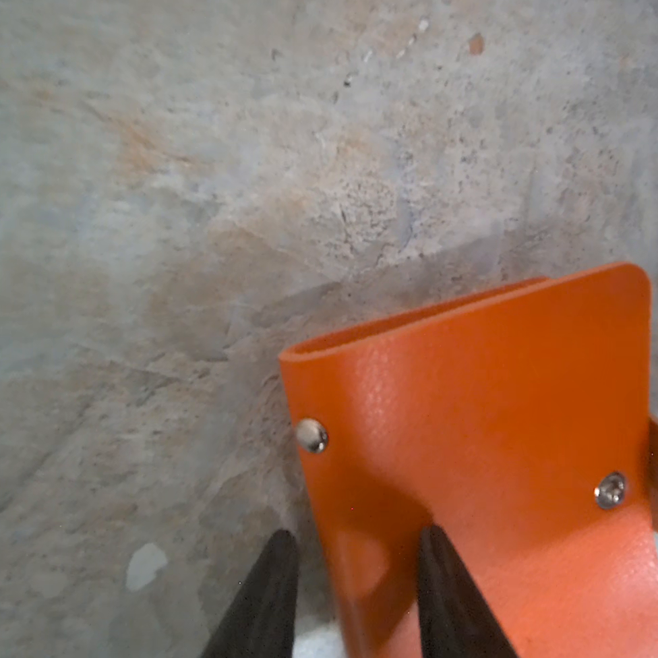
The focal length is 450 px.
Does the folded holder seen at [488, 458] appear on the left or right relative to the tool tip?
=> right
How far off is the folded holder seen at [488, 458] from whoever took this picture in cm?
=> 9.0
